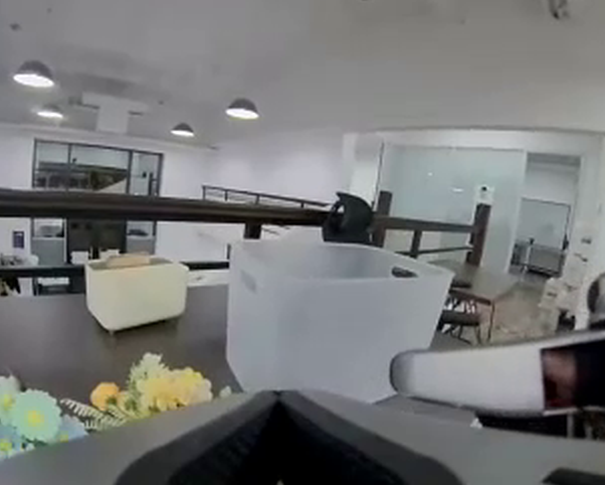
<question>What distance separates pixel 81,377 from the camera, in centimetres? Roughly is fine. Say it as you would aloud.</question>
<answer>Thirty-seven centimetres</answer>
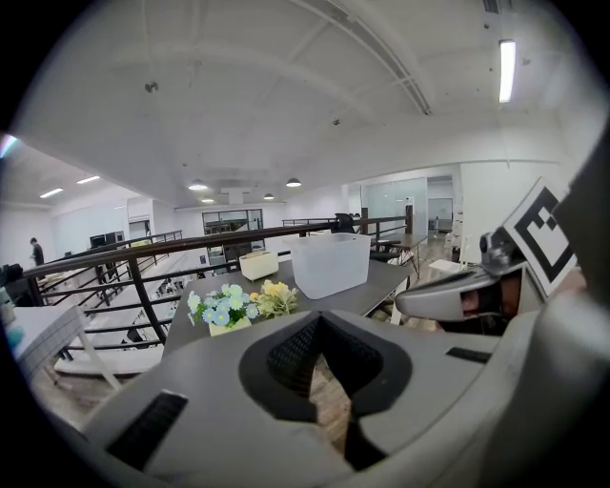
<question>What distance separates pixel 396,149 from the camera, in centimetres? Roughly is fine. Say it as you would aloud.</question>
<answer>Two hundred eighty-seven centimetres</answer>
